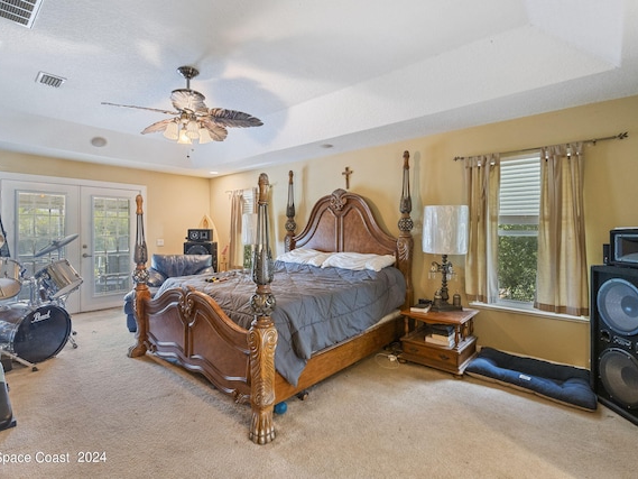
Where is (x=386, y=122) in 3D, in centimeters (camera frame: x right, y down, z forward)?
(68, -120, 335)

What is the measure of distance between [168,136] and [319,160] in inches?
90.7

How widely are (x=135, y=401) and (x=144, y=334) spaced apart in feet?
3.28

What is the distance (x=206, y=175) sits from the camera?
21.3 feet

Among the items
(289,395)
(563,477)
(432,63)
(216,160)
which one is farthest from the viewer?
(216,160)

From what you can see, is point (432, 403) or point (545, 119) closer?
point (432, 403)

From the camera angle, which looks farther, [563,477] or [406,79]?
[406,79]

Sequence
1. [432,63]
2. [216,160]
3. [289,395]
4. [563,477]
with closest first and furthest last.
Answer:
[563,477] < [289,395] < [432,63] < [216,160]

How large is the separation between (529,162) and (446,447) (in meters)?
2.69

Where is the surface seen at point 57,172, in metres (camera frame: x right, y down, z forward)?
(-4.05, -1.04, 4.83)

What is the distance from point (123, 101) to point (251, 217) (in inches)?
95.3

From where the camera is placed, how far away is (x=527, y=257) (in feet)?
10.9

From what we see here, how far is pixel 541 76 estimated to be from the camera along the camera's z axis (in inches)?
99.9

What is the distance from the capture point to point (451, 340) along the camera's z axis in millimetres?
3080

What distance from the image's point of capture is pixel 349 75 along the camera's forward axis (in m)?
3.18

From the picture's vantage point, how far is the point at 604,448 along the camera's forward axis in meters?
2.03

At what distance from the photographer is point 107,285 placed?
538 cm

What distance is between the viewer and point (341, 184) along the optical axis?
15.2ft

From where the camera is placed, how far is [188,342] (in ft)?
9.03

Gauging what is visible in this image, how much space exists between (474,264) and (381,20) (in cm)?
244

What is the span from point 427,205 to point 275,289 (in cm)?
194

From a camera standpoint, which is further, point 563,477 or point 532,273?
point 532,273

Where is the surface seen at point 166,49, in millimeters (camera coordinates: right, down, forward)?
(-1281, -1584, 2649)
